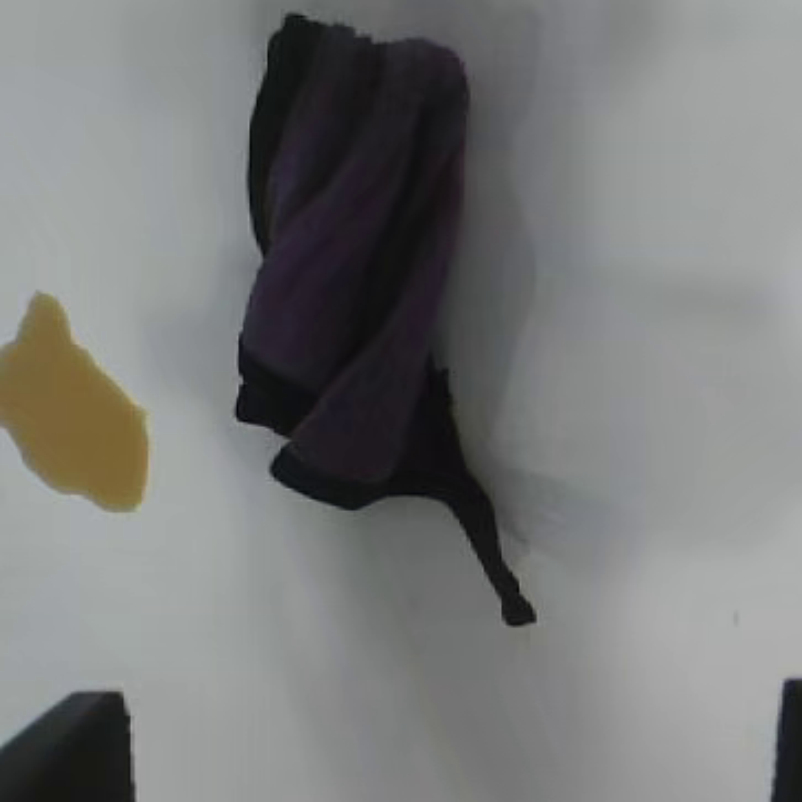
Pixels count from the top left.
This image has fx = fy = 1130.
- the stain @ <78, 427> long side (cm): 6.7
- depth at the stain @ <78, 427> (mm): 351
